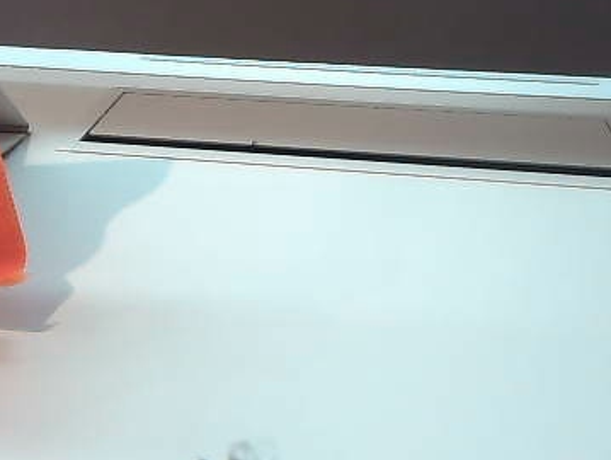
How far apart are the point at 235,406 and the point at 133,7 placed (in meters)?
0.392

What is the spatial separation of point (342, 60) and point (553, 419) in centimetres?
36.3

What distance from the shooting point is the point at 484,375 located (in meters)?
0.344

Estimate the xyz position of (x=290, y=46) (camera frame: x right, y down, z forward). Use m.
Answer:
(-0.012, -0.146, 0.609)

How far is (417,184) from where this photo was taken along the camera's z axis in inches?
19.23

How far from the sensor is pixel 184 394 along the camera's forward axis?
33.1 centimetres

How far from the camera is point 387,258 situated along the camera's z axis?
42.0 cm

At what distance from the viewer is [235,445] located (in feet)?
1.010

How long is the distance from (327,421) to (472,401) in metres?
0.062

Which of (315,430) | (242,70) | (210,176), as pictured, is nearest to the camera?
(315,430)

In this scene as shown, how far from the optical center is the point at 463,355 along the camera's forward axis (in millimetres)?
355

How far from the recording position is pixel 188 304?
38.4 cm

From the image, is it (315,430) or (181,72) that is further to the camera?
(181,72)

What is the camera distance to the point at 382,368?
1.137 ft

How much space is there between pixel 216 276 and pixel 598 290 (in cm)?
19.5

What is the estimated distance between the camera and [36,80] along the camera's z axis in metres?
0.631

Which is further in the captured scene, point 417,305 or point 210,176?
point 210,176

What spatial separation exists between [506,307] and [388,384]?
8.3 centimetres

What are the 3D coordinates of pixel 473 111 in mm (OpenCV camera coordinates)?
(127, -89, 581)

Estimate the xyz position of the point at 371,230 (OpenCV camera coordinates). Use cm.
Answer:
(3.8, 0.0, 44.3)

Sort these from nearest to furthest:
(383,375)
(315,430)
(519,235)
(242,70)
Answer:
(315,430)
(383,375)
(519,235)
(242,70)

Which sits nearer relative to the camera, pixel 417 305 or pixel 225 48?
pixel 417 305

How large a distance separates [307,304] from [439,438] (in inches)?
3.93
